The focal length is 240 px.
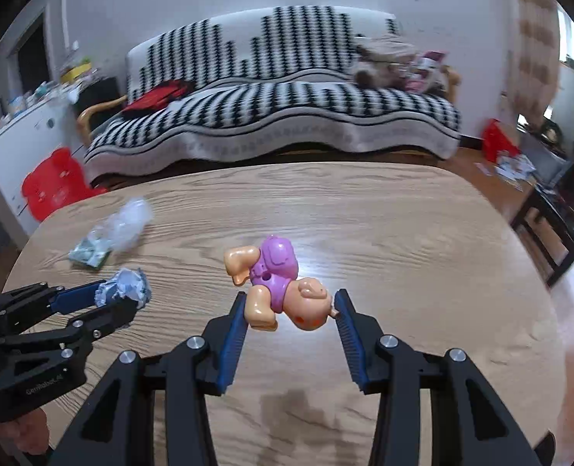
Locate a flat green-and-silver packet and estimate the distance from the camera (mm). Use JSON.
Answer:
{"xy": [89, 255], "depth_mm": 290}

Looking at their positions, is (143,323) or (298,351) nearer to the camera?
(298,351)

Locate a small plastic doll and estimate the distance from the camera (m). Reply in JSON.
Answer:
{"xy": [276, 292], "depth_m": 0.121}

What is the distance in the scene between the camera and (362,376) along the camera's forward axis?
0.066 meters

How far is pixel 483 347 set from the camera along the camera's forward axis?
6.46 inches

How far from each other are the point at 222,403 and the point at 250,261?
0.145 m

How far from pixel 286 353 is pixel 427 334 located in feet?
0.466

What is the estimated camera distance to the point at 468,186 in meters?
0.359

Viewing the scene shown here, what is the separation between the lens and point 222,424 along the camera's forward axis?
0.149 meters

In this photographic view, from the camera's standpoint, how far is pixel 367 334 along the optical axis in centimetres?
8.5

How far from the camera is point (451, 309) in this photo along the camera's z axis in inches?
8.03

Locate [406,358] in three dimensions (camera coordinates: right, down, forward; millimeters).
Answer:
(41, 43, 65)

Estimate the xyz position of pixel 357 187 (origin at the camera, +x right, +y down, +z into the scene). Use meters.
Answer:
(0.113, -0.073, 0.363)

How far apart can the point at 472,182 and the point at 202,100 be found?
5.033 ft

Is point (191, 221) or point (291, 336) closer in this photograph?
point (291, 336)

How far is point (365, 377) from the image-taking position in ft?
0.212

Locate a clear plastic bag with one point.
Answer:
(128, 224)

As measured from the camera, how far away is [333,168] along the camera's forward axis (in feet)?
1.341

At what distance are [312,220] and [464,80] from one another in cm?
184.5

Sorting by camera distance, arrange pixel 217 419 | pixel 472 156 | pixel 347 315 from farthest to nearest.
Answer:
pixel 472 156
pixel 217 419
pixel 347 315
